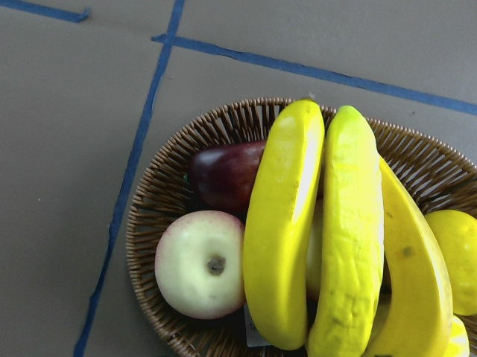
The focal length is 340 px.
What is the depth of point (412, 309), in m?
0.22
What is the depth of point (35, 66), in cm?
33.9
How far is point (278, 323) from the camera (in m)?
0.22
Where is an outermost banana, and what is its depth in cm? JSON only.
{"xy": [284, 193], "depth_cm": 21.7}
